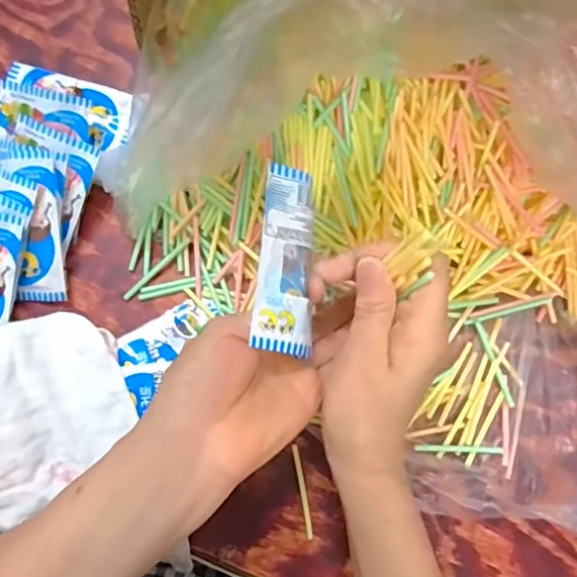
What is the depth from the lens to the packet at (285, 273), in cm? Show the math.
Edges: (294, 168), (278, 353)
Real size across the line of sight: about 10.4 cm
Size in pixels = sqrt((294 - 278)^2 + (353 - 168)^2) = 186 px
Focal length: about 570 px
Depth = focal length * real size / size in pixels = 570 * 10.4 / 186 = 31.9 cm
